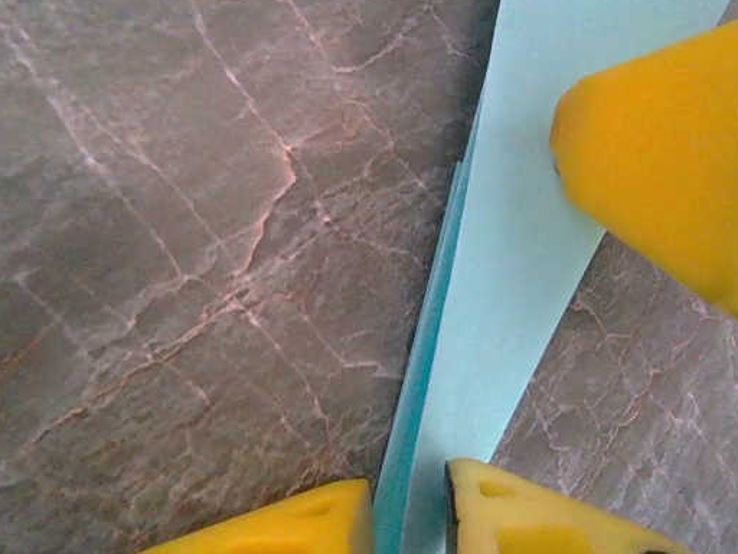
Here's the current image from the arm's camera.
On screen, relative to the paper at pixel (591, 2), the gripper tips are lower.
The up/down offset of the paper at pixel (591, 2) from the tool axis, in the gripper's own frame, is 2.9 inches up.
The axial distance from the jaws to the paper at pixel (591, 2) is 2.1 inches.
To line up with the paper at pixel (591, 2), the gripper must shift right.
